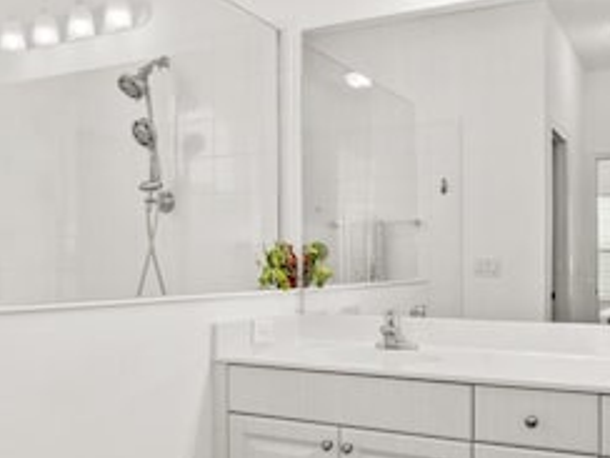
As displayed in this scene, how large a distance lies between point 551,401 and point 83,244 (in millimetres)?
1171

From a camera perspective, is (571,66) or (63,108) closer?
(63,108)

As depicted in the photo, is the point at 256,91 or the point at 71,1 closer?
the point at 71,1

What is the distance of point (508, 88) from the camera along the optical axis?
229 centimetres

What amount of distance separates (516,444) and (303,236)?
115 cm

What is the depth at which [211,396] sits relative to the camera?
2163 millimetres

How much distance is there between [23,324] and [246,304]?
917 mm

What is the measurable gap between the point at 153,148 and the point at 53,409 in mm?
770

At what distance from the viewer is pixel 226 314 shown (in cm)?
227

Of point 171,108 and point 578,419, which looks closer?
point 578,419

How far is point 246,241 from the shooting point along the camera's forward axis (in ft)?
8.10

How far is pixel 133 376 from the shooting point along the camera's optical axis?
1.85 m

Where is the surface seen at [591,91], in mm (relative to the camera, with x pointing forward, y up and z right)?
(2151, 396, 832)

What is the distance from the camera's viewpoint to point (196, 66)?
227 centimetres

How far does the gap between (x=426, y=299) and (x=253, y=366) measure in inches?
25.4

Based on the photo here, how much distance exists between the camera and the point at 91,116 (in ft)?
5.92

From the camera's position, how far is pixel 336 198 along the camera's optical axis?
2.59 m

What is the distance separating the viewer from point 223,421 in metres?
2.15

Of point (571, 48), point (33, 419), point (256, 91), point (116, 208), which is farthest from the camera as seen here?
point (256, 91)

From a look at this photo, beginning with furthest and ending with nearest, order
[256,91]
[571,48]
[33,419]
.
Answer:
[256,91] > [571,48] > [33,419]

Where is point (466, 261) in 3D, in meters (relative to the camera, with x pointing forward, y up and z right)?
(2.33, -0.11, 0.51)

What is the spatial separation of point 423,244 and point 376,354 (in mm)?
419

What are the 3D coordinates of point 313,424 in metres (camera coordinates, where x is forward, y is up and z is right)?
(1.99, -0.55, 0.02)
